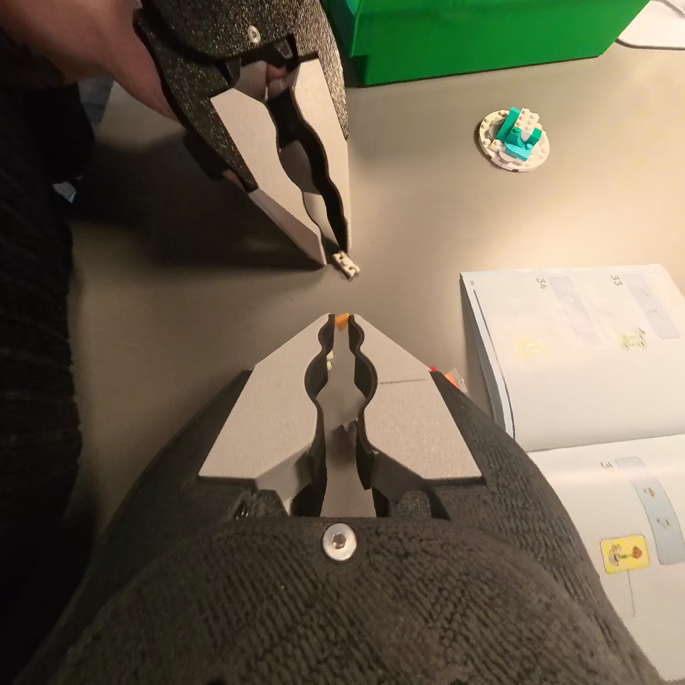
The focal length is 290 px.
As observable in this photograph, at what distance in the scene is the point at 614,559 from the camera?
0.16 m

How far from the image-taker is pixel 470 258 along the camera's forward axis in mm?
218

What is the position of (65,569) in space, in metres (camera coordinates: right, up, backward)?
(-0.139, -0.114, -0.144)

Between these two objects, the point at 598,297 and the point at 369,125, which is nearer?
the point at 598,297

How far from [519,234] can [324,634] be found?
0.879ft

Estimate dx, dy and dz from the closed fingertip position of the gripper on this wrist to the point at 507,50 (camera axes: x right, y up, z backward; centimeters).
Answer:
(14.9, 25.0, -10.7)

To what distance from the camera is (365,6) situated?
198 mm

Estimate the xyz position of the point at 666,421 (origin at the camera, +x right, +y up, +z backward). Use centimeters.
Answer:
(21.3, -5.2, -18.9)

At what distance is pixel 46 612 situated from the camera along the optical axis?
13.9 cm

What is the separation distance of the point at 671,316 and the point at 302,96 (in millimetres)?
293

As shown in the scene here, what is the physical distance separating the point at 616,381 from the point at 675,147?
0.26 meters

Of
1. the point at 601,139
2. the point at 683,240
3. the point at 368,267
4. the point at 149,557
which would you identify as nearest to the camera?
the point at 149,557

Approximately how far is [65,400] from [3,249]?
2.72 inches

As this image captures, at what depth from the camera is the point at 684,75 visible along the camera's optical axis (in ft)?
1.00

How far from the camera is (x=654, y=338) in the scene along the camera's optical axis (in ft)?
0.67

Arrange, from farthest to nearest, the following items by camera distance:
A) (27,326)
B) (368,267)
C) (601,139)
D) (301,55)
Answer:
(601,139)
(368,267)
(301,55)
(27,326)

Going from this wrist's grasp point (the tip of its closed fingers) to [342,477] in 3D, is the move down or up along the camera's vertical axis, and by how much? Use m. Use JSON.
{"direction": "down", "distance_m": 0.093}

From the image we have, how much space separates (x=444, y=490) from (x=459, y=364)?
14.5 centimetres

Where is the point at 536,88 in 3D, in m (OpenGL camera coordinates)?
(0.186, 0.244, -0.277)

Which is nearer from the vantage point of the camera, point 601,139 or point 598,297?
point 598,297

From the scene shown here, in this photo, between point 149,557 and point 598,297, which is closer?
point 149,557

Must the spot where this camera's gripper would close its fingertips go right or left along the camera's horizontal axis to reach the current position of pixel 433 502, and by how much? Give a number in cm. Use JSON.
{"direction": "right", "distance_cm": 2.0}

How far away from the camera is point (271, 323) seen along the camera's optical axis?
0.623 ft

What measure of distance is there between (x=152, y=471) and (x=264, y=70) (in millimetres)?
204

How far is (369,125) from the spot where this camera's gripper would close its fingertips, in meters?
0.20

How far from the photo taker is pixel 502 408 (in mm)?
177

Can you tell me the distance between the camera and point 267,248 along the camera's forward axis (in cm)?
20.4
